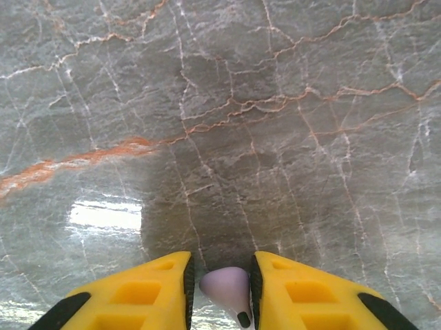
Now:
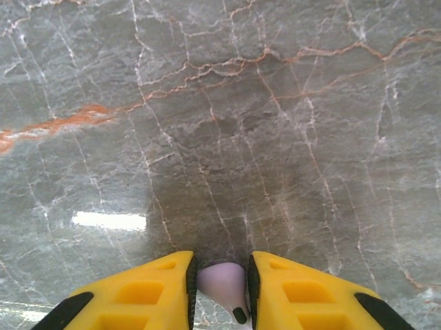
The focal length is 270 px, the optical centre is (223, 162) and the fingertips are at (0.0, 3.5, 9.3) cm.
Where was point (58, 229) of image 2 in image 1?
[94, 255]
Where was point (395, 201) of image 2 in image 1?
[422, 230]
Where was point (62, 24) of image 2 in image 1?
[109, 60]
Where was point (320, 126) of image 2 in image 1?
[354, 160]
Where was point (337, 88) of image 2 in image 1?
[373, 125]
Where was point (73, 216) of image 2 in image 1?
[109, 243]
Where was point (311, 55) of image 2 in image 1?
[350, 94]
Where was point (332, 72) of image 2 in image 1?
[369, 110]
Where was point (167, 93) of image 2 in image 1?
[209, 127]
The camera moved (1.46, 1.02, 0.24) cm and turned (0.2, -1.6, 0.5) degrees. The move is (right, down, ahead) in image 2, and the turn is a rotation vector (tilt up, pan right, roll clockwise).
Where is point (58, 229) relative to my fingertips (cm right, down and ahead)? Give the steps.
Match in image 1: (94, 255)
Lens distortion: small
With the camera's turn undone = (94, 255) rotated by (-0.2, 1.6, -0.5) degrees = (104, 256)
Shift in x = 104 - 58 = 46 px
Pixels from centre = 104 - 223 = -119 px
Depth = (focal length * move right - pixels from centre * move ahead) / shift = (270 * 1.46 - (-119) * 0.24) / 46 = (394.2 - (-28.56)) / 46 = 422.76 / 46 = 9.2 cm
Right of the camera = (x - centre x) * depth / focal length = (58 - 223) * 9.2 / 270 = -5.6 cm
Down from the camera = (y - centre y) * depth / focal length = (229 - 162) * 9.2 / 270 = 2.3 cm
Offset = (right, down, depth) - fingertips = (-5.6, 2.3, 9.2) - (0.0, 3.5, 9.3) = (-5.6, -1.2, -0.1) cm
Would closing now pinch that exact spot? no
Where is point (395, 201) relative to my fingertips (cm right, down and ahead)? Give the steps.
Match in image 1: (422, 230)
Lens distortion: small
With the camera's turn undone = (422, 230) rotated by (-0.2, 1.6, -0.5) degrees = (435, 231)
Shift in x = 435 - 395 = 40 px
Pixels from centre = 435 - 223 = 212 px
Depth = (focal length * move right - pixels from centre * move ahead) / shift = (270 * 1.46 - 212 * 0.24) / 40 = (394.2 - 50.88) / 40 = 343.32 / 40 = 8.6 cm
Right of the camera = (x - centre x) * depth / focal length = (395 - 223) * 8.6 / 270 = 5.5 cm
Down from the camera = (y - centre y) * depth / focal length = (201 - 162) * 8.6 / 270 = 1.2 cm
Offset = (right, down, depth) - fingertips = (5.5, 1.2, 8.6) - (0.0, 3.5, 9.3) = (5.5, -2.3, -0.7) cm
Would closing now pinch that exact spot? no
